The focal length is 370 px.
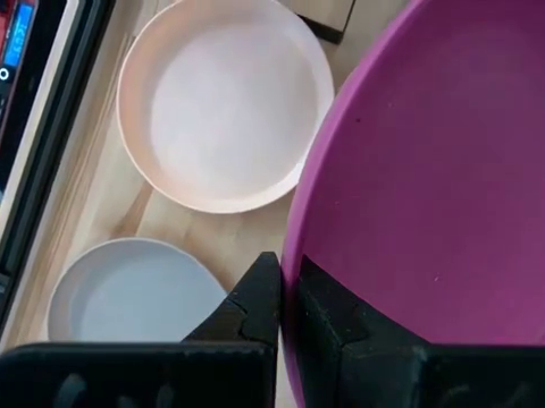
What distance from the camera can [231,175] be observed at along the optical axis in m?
0.333

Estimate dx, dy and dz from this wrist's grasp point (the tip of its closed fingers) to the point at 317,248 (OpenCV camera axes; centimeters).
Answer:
(0.9, -0.6, 0.3)

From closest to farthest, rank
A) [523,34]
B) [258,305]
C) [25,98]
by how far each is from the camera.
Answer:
[258,305], [523,34], [25,98]

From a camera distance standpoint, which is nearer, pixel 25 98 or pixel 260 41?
pixel 260 41

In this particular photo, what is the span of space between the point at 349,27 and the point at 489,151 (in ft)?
0.709

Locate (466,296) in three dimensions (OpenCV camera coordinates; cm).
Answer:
(8.1, 3.9, 15.8)

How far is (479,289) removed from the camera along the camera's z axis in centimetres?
16.1

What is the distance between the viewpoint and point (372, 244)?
0.127 metres

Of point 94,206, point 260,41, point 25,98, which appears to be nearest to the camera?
point 260,41

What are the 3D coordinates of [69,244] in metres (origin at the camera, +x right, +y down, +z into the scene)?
(-0.199, 0.040, 0.349)

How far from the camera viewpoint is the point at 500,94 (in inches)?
5.44

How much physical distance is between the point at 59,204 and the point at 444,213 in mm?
340

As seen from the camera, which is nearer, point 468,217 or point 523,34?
point 523,34

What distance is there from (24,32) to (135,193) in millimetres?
729

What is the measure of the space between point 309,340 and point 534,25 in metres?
0.129

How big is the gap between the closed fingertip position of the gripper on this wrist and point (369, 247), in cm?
3.3

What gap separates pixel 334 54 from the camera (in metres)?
0.320

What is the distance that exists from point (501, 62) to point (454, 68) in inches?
0.88

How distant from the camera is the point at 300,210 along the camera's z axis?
9.3cm

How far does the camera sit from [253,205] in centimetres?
31.9

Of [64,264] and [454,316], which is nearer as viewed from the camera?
[454,316]

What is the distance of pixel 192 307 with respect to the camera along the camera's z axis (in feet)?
1.133

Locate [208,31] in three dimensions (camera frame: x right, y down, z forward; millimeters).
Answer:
(-57, -153, 322)

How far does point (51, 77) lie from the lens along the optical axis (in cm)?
32.2

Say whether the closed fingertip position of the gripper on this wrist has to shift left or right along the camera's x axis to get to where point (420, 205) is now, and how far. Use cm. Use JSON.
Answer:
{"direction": "right", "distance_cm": 4.9}

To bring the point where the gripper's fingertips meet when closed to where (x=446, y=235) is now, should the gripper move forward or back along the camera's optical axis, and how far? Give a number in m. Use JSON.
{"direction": "forward", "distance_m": 0.037}

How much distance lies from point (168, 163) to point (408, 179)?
0.251 metres
